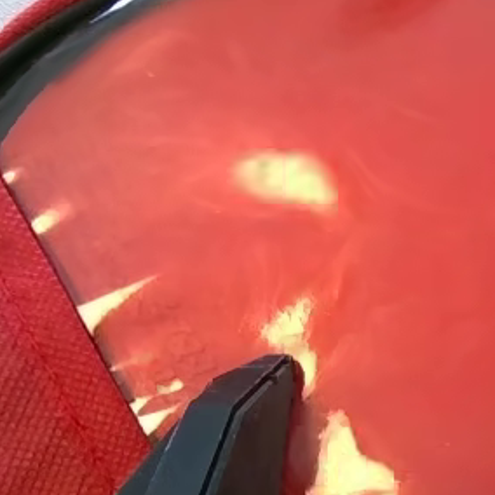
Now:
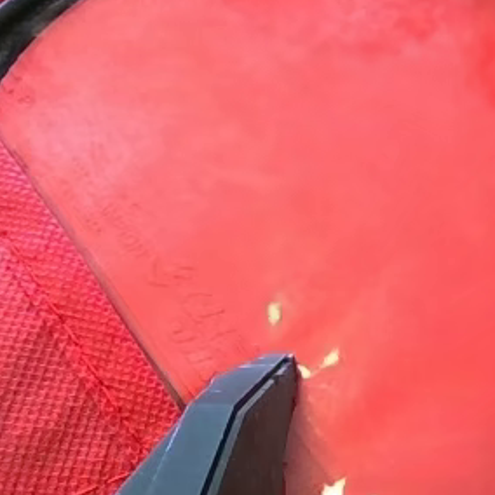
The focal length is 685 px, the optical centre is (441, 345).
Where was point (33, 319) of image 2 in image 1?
[17, 358]
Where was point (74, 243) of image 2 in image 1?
[65, 280]
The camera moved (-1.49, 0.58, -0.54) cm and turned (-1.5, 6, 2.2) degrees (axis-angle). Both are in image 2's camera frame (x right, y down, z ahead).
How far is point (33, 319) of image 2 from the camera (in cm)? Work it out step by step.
Match in image 1: (17, 358)
Lens distortion: too large to triangulate
Depth ~ 10.7 cm
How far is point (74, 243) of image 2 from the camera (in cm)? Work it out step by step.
Match in image 1: (65, 280)
Lens distortion: too large to triangulate
Depth ~ 11.3 cm
